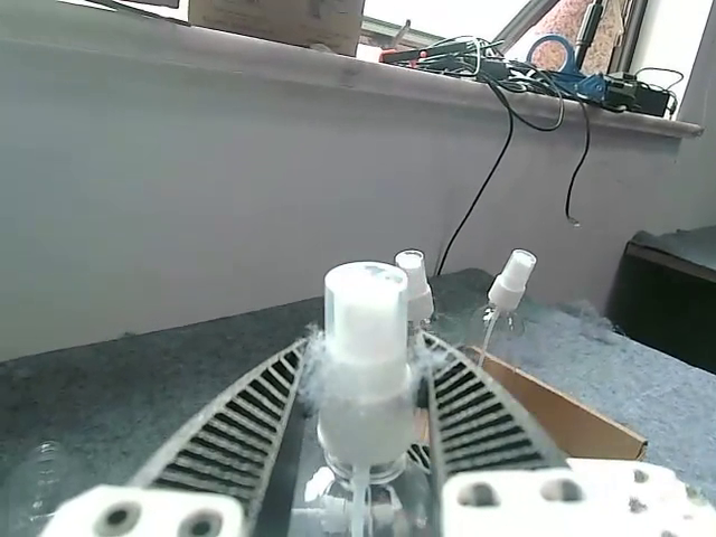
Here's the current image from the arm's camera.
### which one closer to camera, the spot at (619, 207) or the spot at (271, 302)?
the spot at (271, 302)

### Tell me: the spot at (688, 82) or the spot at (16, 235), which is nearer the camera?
the spot at (16, 235)

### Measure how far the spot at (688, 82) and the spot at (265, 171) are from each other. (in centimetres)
110.7 centimeters

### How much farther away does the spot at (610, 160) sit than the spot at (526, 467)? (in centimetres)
90.3 centimeters

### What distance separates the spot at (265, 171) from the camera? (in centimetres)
50.7 centimeters

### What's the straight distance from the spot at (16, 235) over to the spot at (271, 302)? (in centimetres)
25.3 centimeters

